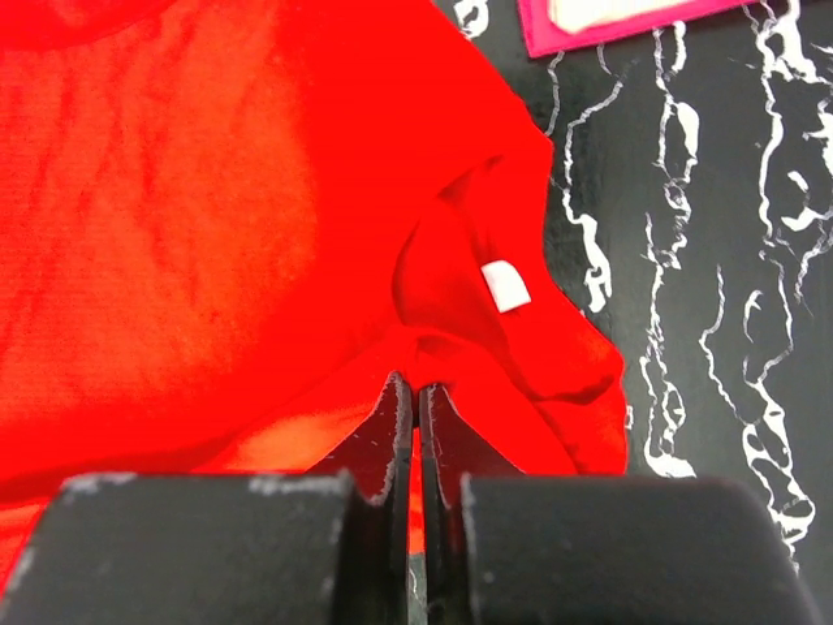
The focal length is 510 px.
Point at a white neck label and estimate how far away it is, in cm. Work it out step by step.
Location: (505, 287)
Opposite edges: (496, 261), (516, 307)
Apparent size = √((516 − 496)² + (307 − 261)²) = 50 px
Actual size ≈ 2.6 cm
Depth = focal length × actual size / apparent size = 510 × 2.6 / 50 = 26.5 cm
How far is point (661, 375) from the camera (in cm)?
28.3
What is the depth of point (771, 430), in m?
0.29
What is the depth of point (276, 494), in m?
0.03
